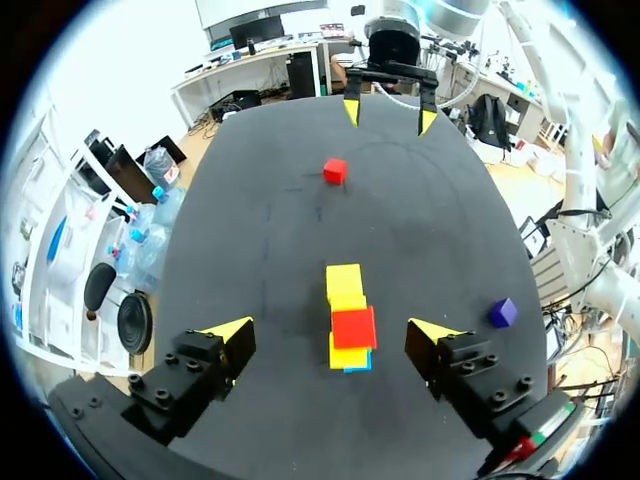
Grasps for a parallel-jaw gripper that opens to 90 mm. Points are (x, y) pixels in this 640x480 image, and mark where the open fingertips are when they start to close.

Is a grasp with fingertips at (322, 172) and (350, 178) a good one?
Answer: Yes

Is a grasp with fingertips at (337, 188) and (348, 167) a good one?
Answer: Yes

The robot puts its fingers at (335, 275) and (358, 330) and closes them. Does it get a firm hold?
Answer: No

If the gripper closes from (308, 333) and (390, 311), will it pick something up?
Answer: Yes

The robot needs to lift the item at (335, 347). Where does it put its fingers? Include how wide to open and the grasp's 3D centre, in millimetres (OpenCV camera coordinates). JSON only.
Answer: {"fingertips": [[321, 320], [379, 315]], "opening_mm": 56, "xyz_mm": [20, 71, 193]}

